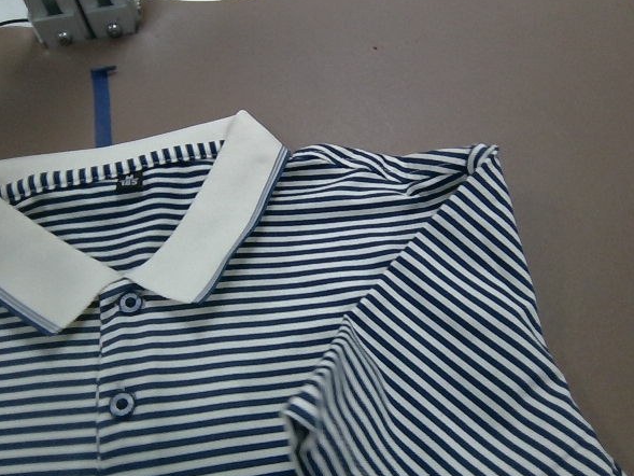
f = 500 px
the spot at pixel [65, 302] camera depth ... 242 mm
the spot at pixel [121, 243] → the spot at pixel [253, 125] length ... 102 mm
estimated depth of the spot at pixel [253, 125] ... 297 mm
the spot at pixel [395, 193] distance from lens ... 283 mm
Euclidean distance the spot at pixel [179, 358] to the spot at pixel [65, 302] ... 64 mm
